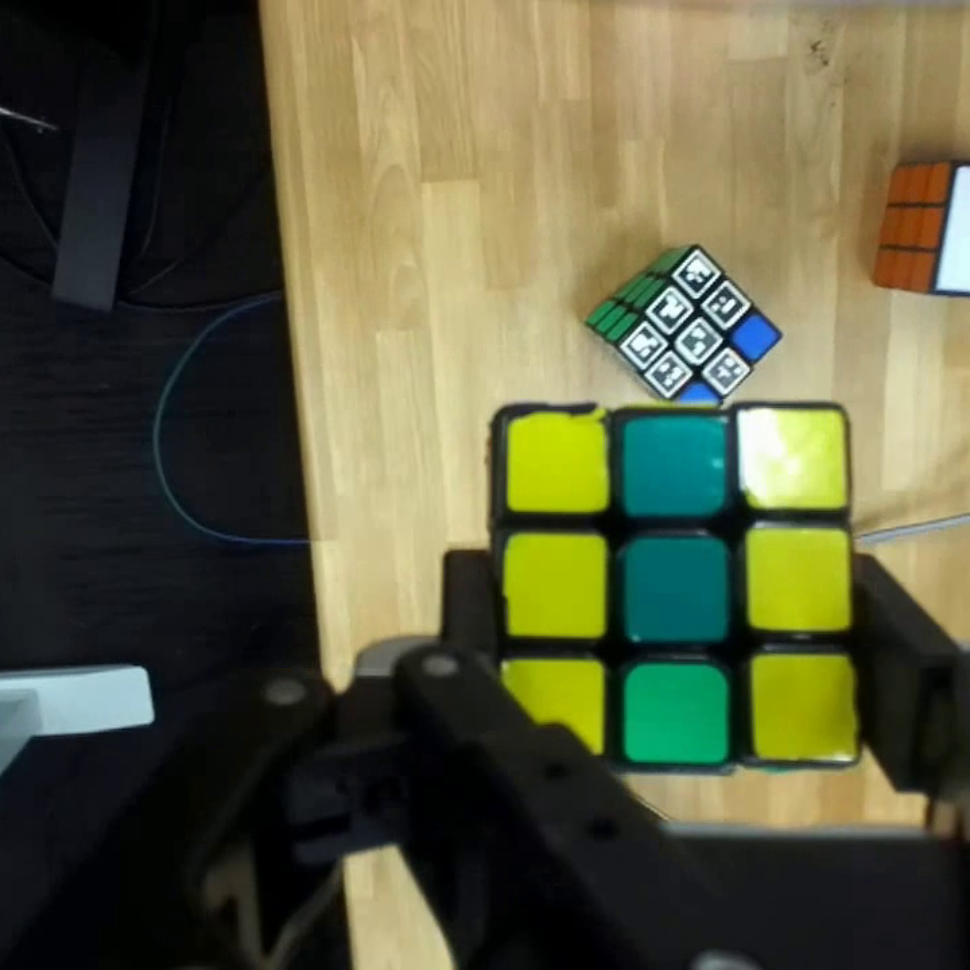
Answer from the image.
From the image, the width of the blue-faced cube at column 681, row 321 is estimated at 7 cm.
In reality, the mixed-colour cube at column 668, row 507 is 5 cm wide.
Along the camera's viewing axis, the blue-faced cube at column 681, row 321 is 42 cm out.
Going straight from the blue-faced cube at column 681, row 321 to the mixed-colour cube at column 668, row 507 covers 28 cm.
